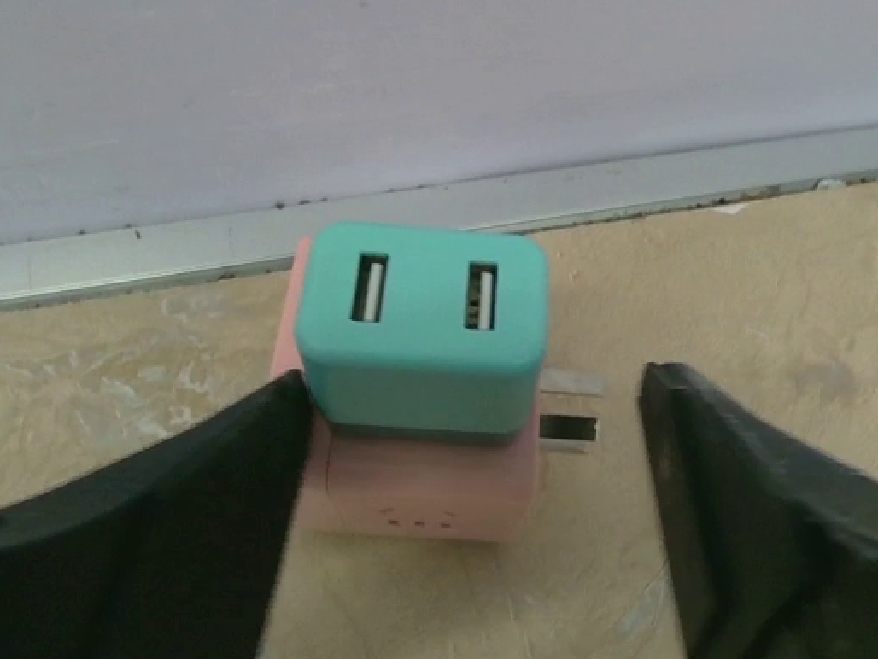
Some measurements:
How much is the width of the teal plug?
3.8 cm
